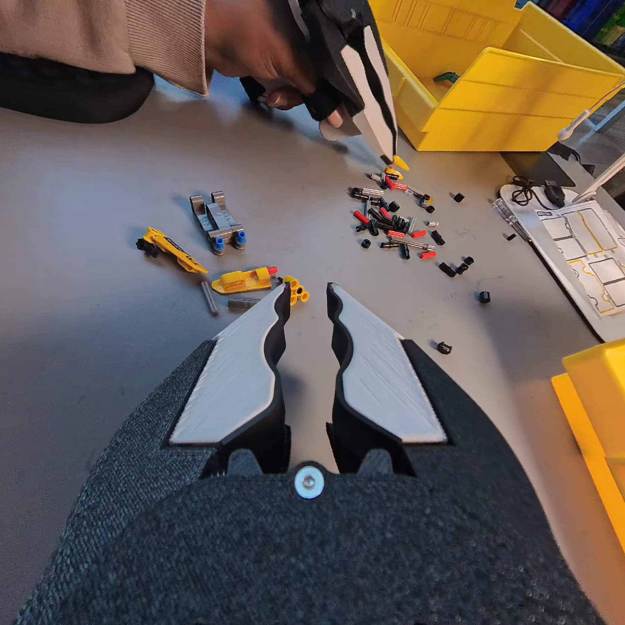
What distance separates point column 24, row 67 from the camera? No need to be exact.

20 centimeters.

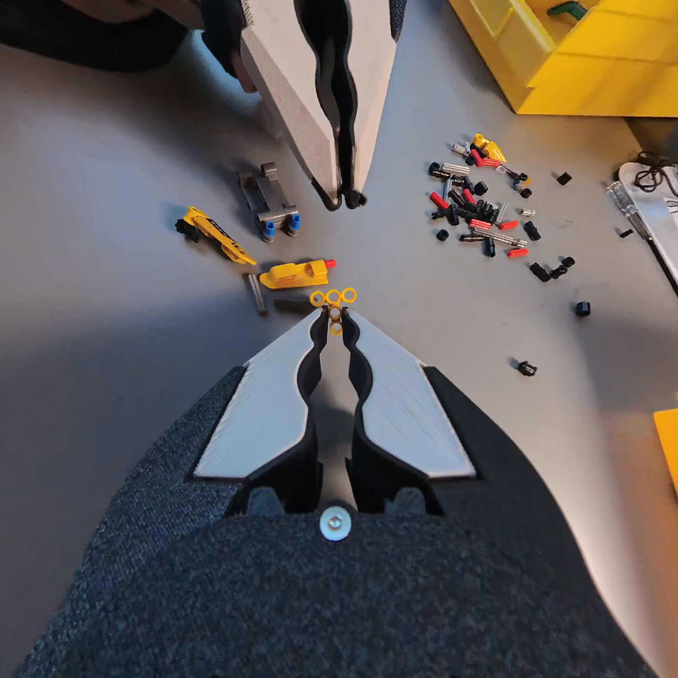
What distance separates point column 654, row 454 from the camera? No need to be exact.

18 centimeters.

